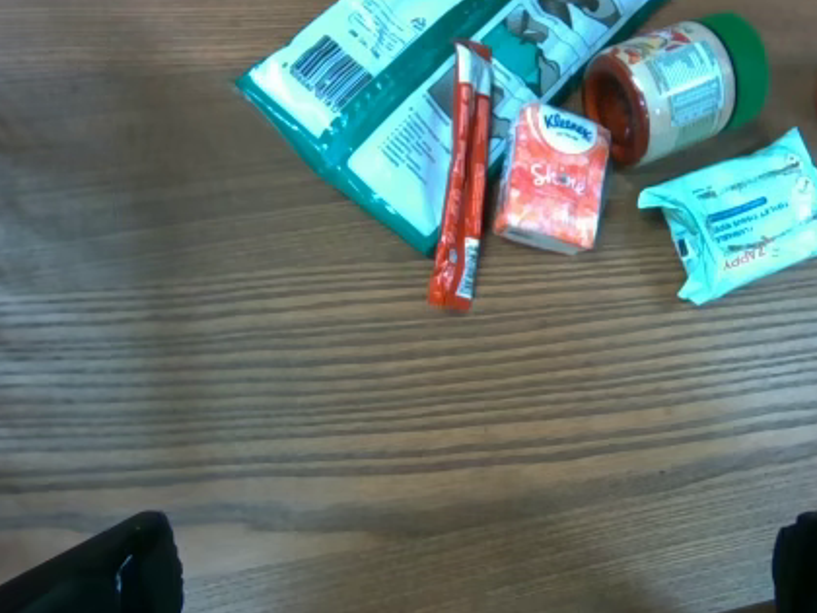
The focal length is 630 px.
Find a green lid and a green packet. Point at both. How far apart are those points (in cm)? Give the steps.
Green lid: at (728, 26), depth ≈ 34.2 cm
Green packet: at (353, 88), depth ≈ 34.5 cm
Gap in the image plane ≈ 20.8 cm
Depth gap = 34.5 - 34.2 = 0.3 cm
Straight-line distance = √(gap in the image plane² + depth gap²) = √(20.8² + 0.3²) = 20.8 cm
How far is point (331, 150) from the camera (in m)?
0.339
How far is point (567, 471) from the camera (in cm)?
35.3
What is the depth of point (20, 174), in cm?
32.4
